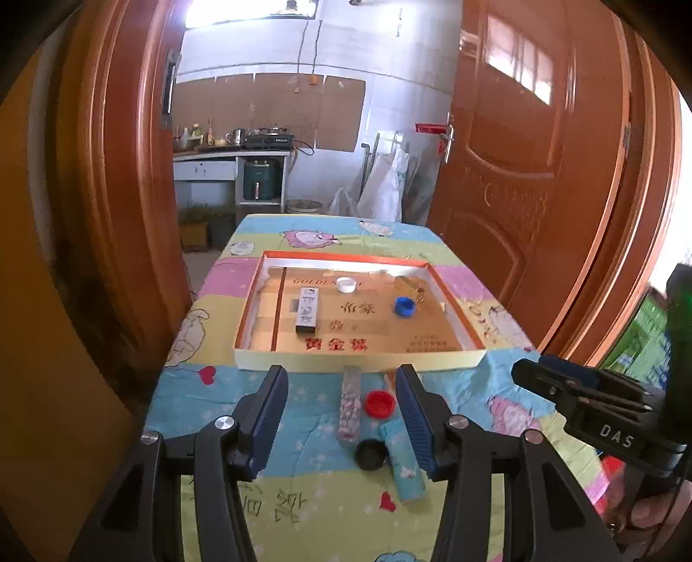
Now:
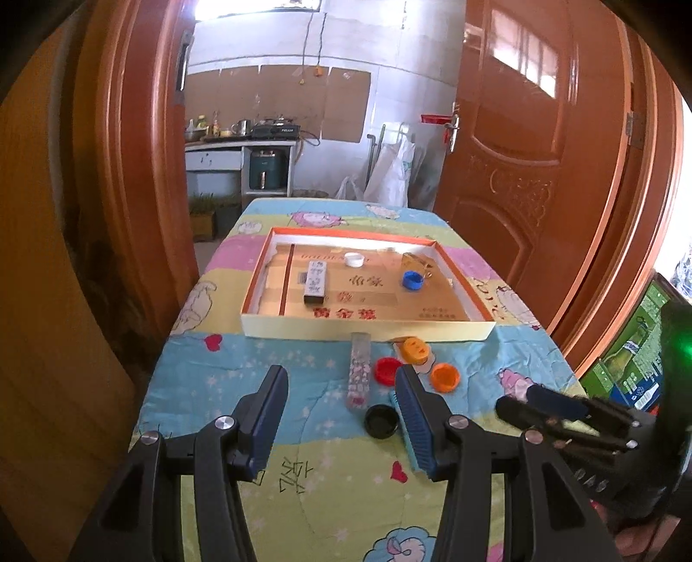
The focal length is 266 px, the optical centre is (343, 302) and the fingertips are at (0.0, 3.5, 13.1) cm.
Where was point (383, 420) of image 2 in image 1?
[373, 452]
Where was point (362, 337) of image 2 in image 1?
[353, 369]
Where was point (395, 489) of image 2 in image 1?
[384, 517]
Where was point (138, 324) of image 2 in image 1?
[133, 358]
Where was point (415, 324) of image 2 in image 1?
[406, 353]
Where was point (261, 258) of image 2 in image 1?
[253, 285]
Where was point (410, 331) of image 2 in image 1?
[401, 360]
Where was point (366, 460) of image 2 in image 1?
[357, 491]
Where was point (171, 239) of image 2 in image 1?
[160, 261]
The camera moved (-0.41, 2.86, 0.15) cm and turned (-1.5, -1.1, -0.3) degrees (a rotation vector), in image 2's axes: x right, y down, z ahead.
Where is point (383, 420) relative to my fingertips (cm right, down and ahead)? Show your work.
In image 1: (373, 452)
Lens distortion: too large to triangulate
Depth by eye ≈ 20.7 cm
Right of the camera ≈ 3.3 cm
Down from the camera ≈ 9.9 cm
From the fingertips = (right, down, depth) - fingertips = (3.3, 9.9, 20.7) - (0.0, 3.5, 13.1) = (3.3, 6.4, 7.6) cm
Between the fingers? no
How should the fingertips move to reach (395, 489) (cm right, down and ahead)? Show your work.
In image 1: (384, 517)
Lens distortion: too large to triangulate
Depth by eye ≈ 16.5 cm
Right of the camera ≈ 4.0 cm
Down from the camera ≈ 14.4 cm
From the fingertips = (right, down, depth) - fingertips = (4.0, 14.4, 16.5) - (0.0, 3.5, 13.1) = (4.0, 10.9, 3.4) cm
Between the fingers? no
